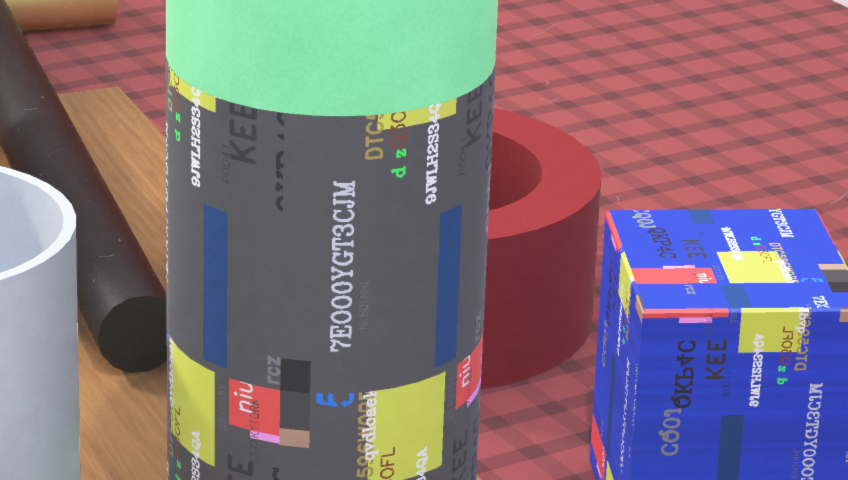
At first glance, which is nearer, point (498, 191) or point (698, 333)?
point (698, 333)

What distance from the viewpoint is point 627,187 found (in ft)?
3.252

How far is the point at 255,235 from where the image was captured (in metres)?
0.654

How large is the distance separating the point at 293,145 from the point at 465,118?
0.041 m

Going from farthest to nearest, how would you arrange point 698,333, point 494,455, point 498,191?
point 498,191, point 494,455, point 698,333

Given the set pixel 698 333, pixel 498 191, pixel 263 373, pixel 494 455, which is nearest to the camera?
pixel 263 373

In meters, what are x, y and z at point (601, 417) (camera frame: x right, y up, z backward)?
(0.048, -0.048, -0.790)

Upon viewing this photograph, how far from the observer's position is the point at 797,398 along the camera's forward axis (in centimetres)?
73.8

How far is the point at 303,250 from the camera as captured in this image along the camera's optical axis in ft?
2.140

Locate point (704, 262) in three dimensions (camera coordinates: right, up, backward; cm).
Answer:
(7.2, -0.6, -75.1)

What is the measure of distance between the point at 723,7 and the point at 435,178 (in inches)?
20.69

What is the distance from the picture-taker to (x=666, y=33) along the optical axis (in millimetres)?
1131

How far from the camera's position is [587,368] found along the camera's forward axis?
86.5 centimetres

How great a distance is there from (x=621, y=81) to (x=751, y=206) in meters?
0.119

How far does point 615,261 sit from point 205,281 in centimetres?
14.0

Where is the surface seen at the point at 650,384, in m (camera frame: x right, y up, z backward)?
(0.057, -0.036, -0.733)

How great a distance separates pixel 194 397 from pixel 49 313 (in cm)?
4.4

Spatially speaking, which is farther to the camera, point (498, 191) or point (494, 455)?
point (498, 191)

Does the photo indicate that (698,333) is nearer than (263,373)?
No

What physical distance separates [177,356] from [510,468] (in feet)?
0.493

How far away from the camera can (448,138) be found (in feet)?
2.143

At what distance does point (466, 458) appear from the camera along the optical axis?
0.700 metres

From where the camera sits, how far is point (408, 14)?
633mm
